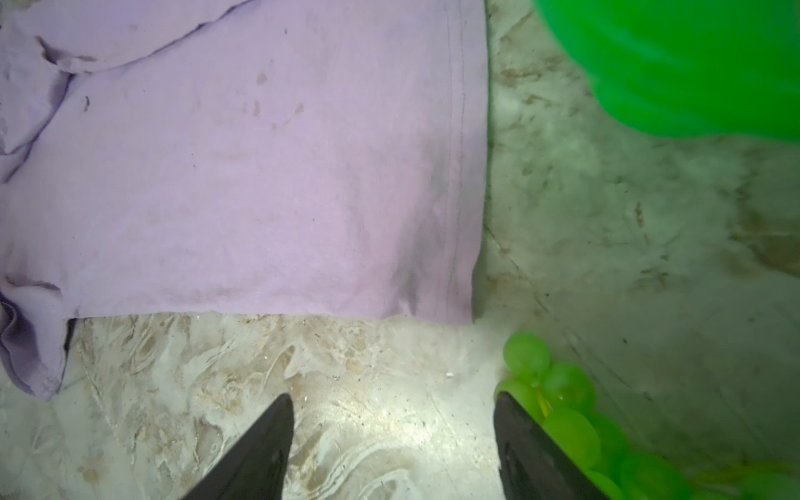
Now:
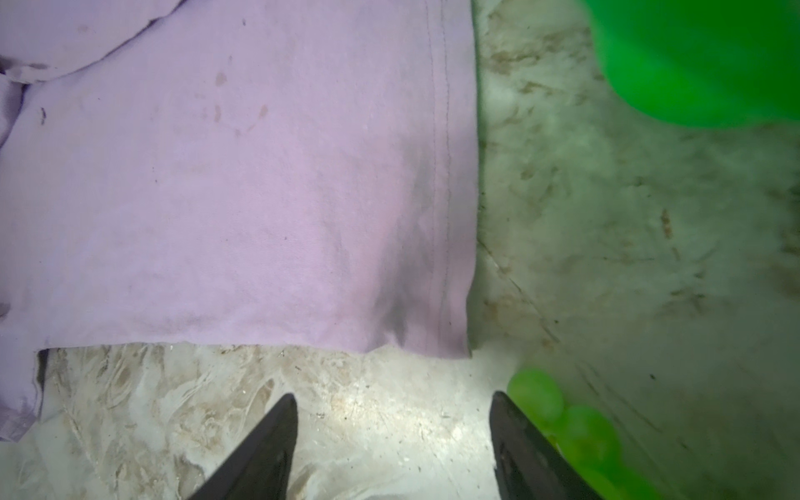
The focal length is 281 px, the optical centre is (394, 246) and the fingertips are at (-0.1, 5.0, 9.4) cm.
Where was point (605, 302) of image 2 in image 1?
[588, 279]
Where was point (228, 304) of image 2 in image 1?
[256, 277]
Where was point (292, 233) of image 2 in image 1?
[320, 215]
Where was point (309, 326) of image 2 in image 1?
[331, 297]
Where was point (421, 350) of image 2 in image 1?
[430, 319]
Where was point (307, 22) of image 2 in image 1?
[344, 34]
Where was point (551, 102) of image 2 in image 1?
[549, 112]
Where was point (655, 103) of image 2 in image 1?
[631, 115]
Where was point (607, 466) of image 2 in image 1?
[583, 408]
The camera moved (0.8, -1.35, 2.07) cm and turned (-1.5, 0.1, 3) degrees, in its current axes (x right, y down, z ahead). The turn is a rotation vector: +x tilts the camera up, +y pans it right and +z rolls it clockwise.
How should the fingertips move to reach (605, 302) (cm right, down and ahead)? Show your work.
Match in image 1: (588, 279)
Lens distortion: small
Without the rotation = (588, 279) rotated by (1.5, -0.1, -3) degrees = (588, 261)
Shift in y = 261 - 302 = -41 px
Pixels from centre = 261 - 246 = 15 px
Depth = (focal length · move down - pixels from centre · move ahead) / shift = (281 · (-1.35) - 15 · 2.07) / (-41) = (-379.35 - 31.05) / (-41) = -410.4 / (-41) = 10.0 cm
Right of the camera = (x - centre x) · depth / focal length = (605 - 394) · 10.0 / 281 = 7.5 cm
Down from the camera = (y - centre y) · depth / focal length = (302 - 246) · 10.0 / 281 = 2.0 cm
Offset = (right, down, depth) - fingertips = (7.5, 2.0, 10.0) - (-0.1, 5.0, 9.4) = (7.6, -3.0, 0.6) cm
Would the fingertips close on that exact spot? no
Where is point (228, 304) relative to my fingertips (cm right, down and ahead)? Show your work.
Match in image 1: (256, 277)
Lens distortion: small
Without the rotation = (256, 277) rotated by (1.5, -0.1, -3) degrees = (257, 277)
Shift in x = 257 - 228 = 29 px
Pixels from centre = 257 - 394 = -137 px
Depth = (focal length · move right - pixels from centre · move ahead) / shift = (281 · 0.8 - (-137) · 2.07) / 29 = (224.8 - (-283.59)) / 29 = 508.39 / 29 = 17.5 cm
Right of the camera ≈ -10.4 cm
Down from the camera ≈ 3.4 cm
Offset = (right, down, depth) - fingertips = (-10.4, 3.4, 17.5) - (-0.1, 5.0, 9.4) = (-10.3, -1.6, 8.1) cm
Would the fingertips close on that exact spot? no
